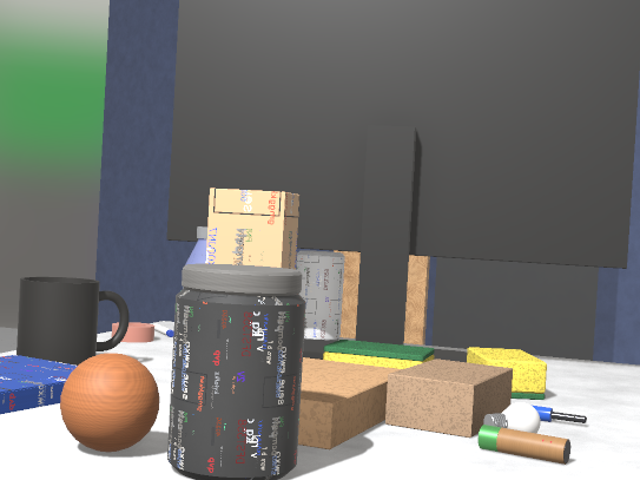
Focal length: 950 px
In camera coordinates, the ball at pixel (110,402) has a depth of 617mm.
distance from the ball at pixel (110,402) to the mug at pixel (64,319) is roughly 329mm
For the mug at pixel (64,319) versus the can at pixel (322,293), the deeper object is the can.
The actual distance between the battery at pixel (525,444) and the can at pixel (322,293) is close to 613mm.
